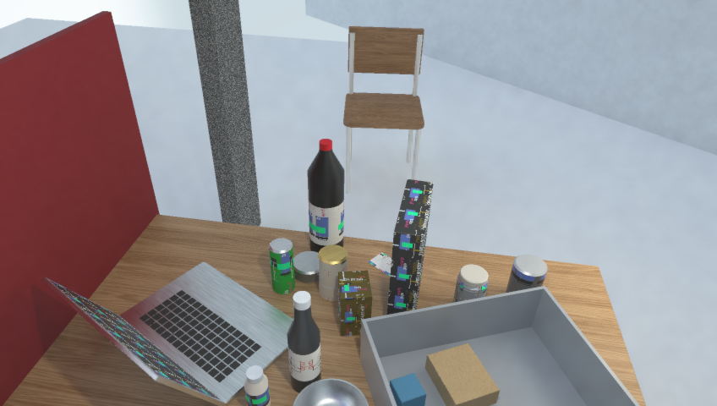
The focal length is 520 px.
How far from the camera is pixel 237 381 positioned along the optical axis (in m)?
1.001

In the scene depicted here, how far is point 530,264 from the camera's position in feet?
3.796

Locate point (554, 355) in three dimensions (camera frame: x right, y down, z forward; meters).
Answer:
(0.407, 0.317, 1.074)

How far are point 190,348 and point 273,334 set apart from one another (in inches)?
6.67

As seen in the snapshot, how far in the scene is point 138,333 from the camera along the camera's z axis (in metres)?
1.059

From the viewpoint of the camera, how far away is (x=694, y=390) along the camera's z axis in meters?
1.984

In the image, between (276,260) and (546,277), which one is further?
(546,277)

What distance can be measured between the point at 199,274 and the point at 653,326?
6.491ft

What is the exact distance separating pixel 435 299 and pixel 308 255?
12.78 inches

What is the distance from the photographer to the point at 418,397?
0.937 m

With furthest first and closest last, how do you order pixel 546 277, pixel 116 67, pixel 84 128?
pixel 546 277 > pixel 116 67 > pixel 84 128

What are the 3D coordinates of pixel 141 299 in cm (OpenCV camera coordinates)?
(-49.8, 22.2, 118.6)

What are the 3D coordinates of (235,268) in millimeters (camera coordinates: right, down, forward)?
(-305, 162, 1281)

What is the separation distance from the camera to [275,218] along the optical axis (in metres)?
2.812

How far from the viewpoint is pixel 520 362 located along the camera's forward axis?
1.067 metres

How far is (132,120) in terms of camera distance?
128.1cm

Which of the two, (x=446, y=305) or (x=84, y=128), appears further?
(x=84, y=128)

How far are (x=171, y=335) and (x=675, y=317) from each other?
2.180 metres

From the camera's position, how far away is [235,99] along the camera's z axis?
2.207 metres

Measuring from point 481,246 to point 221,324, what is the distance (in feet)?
5.922

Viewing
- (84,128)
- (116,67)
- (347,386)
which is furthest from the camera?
(116,67)

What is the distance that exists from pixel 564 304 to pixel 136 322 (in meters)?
0.966
